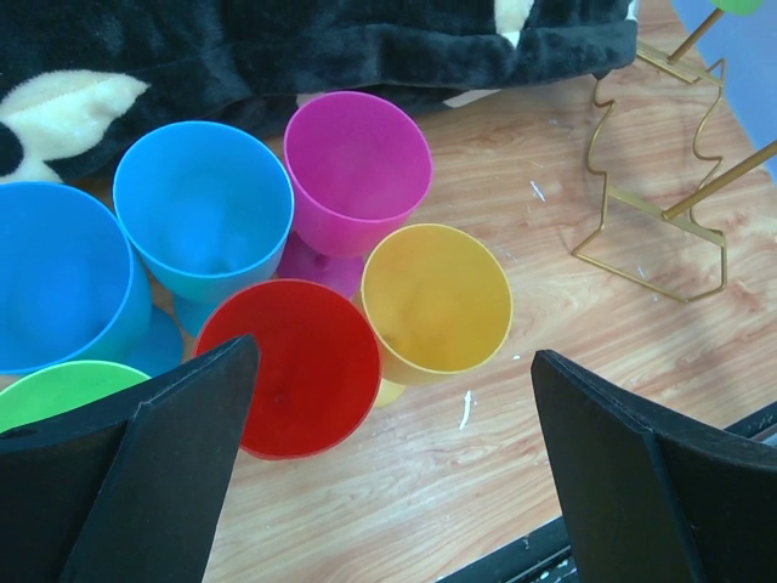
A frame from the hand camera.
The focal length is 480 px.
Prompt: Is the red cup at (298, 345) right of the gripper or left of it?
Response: Left

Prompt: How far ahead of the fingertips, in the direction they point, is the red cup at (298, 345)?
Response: 7.1 cm

